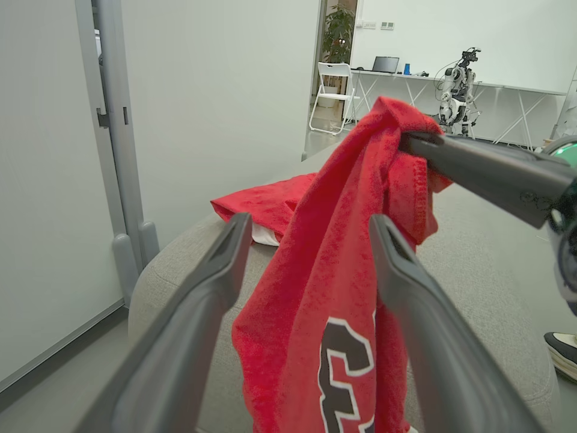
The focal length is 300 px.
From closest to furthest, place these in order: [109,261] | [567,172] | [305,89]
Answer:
[567,172], [109,261], [305,89]

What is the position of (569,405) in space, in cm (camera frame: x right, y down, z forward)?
(58.9, 39.8, 56.3)

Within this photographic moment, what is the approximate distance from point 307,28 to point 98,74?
0.925 m

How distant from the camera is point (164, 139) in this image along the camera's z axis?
679 millimetres

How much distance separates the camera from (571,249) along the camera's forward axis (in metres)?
0.097

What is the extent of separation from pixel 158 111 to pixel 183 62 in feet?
0.435

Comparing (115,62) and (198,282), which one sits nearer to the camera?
(198,282)

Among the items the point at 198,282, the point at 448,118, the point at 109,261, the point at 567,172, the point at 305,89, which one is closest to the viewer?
the point at 198,282

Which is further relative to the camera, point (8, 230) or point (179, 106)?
point (179, 106)

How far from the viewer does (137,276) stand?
0.683 metres

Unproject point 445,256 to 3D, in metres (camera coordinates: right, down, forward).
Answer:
(0.229, 0.058, 0.417)

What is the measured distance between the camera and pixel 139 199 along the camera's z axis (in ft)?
2.167

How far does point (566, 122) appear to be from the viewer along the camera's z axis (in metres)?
2.798

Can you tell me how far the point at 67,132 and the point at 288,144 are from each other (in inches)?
35.27

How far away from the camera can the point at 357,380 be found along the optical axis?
0.158 meters

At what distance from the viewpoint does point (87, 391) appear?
0.558 m

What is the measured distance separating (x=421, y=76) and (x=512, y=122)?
3.932 feet

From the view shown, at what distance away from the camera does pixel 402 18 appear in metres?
3.442

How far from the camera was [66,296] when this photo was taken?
0.562m

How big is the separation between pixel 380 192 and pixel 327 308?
0.255 ft

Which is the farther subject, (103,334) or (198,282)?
(103,334)

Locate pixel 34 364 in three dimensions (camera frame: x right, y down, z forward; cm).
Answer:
(-46.3, 27.1, 53.5)

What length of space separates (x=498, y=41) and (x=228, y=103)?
3677mm
